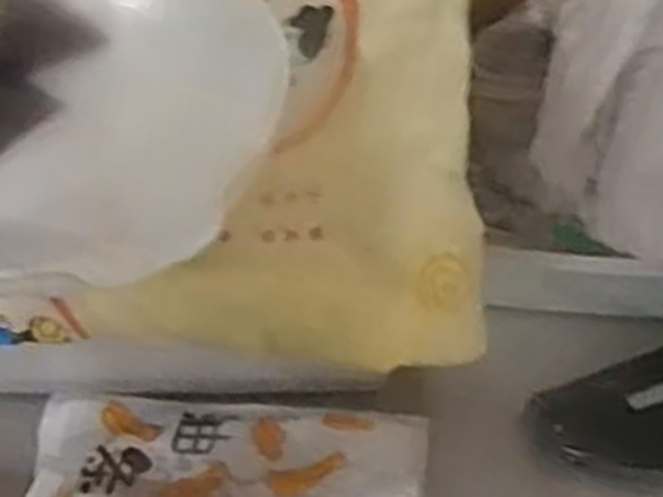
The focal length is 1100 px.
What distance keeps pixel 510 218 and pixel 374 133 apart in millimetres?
123

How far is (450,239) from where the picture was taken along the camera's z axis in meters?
0.511

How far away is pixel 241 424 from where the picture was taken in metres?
0.593

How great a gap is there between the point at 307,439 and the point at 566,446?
0.144 metres

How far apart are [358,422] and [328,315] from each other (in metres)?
0.102

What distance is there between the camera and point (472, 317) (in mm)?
512

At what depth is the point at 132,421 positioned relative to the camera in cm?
60.1

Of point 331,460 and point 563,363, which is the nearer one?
point 331,460

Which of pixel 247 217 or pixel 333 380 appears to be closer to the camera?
pixel 247 217

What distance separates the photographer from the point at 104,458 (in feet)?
1.919

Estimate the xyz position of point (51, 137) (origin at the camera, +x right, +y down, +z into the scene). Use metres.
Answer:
(-0.141, -0.056, 0.546)

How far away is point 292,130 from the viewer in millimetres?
566

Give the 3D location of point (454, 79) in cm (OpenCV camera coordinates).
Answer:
(6.1, -8.4, 53.9)

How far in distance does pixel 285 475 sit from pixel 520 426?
0.145 metres

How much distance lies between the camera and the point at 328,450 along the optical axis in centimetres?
57.3

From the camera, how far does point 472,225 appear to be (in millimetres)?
515

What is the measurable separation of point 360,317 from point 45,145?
181mm

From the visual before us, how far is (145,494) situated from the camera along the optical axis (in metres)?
0.576

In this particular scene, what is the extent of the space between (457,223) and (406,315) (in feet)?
0.162

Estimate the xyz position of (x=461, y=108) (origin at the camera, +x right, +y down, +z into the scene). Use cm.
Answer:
(6.3, -6.9, 53.5)
